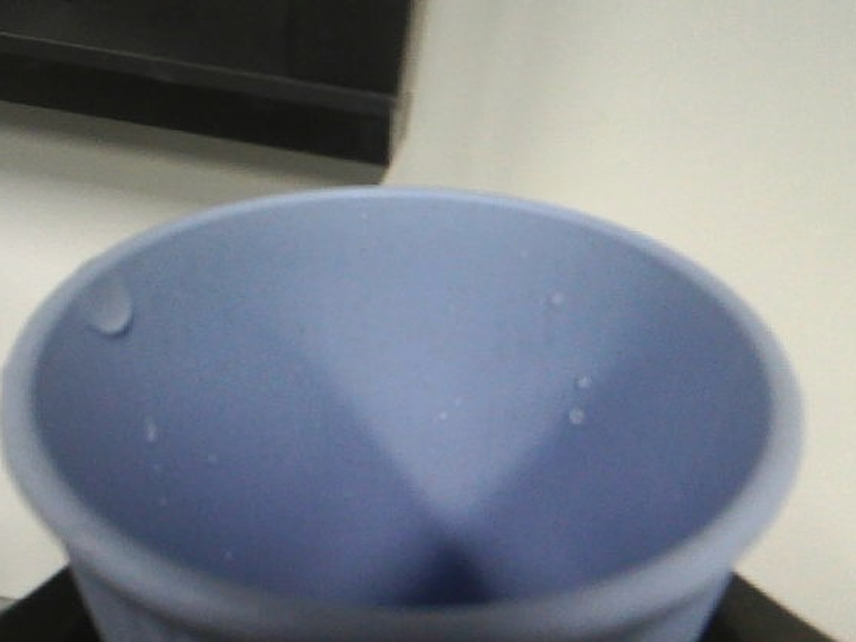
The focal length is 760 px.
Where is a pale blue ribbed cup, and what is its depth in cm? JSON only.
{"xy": [391, 465], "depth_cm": 13.7}
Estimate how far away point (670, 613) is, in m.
0.067
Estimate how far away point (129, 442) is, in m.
0.099
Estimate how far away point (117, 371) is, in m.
0.097
